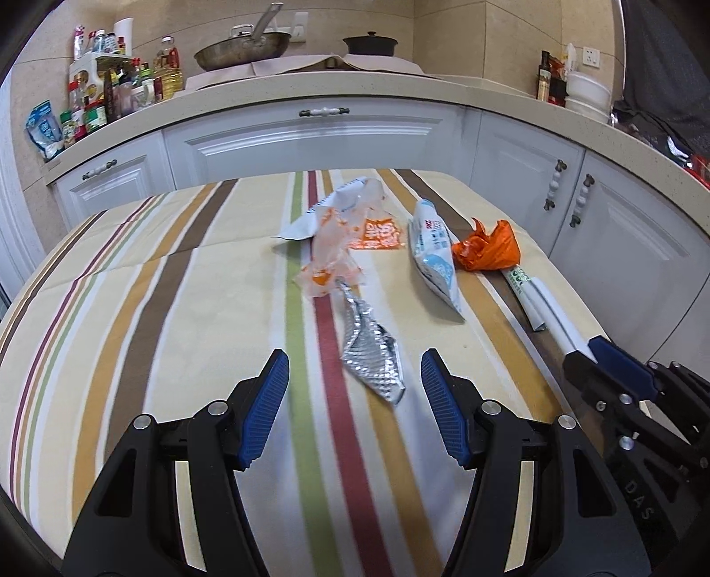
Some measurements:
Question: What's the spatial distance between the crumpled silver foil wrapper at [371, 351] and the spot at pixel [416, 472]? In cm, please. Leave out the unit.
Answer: 6.8

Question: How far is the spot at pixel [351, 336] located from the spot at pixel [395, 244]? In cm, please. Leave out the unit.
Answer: 11.2

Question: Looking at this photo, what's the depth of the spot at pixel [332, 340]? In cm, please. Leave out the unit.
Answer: 16.5

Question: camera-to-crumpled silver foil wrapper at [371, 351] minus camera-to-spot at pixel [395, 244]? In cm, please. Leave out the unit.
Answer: -9.6

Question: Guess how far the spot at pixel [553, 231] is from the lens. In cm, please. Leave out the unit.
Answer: 49.0

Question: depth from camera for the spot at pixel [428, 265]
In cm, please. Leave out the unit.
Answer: 17.4

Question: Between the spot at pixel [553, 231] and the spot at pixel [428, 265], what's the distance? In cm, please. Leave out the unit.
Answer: 51.8

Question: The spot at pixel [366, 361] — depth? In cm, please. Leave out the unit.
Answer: 14.0

